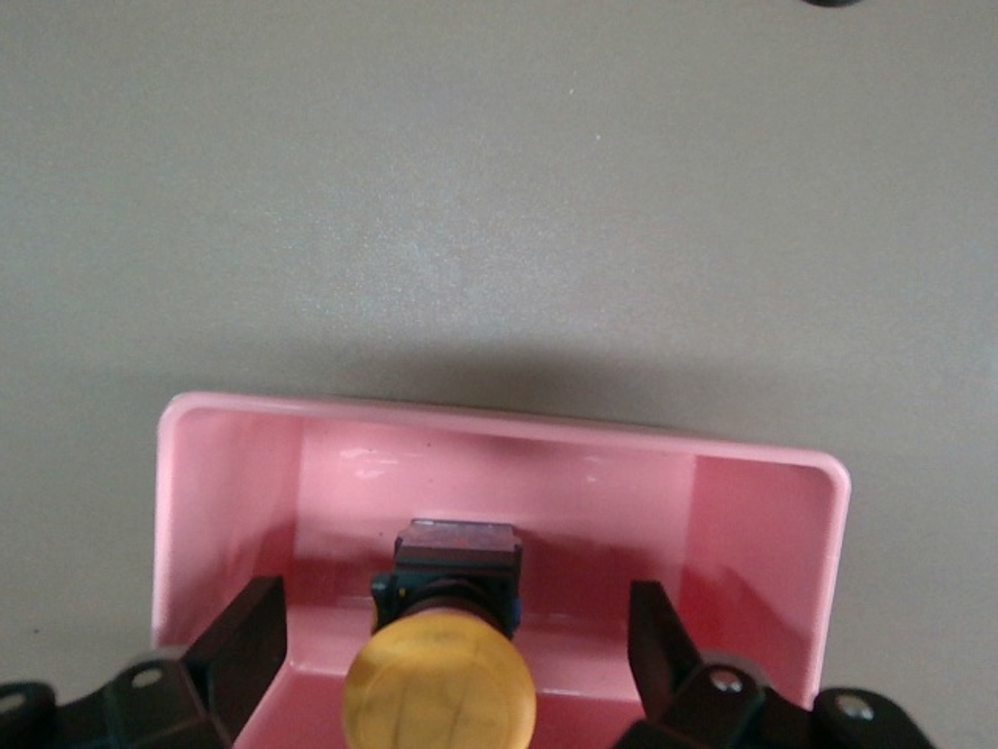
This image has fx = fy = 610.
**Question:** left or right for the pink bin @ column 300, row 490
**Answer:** left

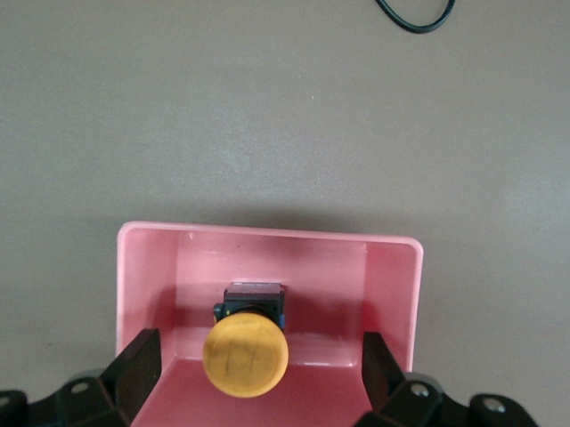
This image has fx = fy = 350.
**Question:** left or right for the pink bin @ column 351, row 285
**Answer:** right

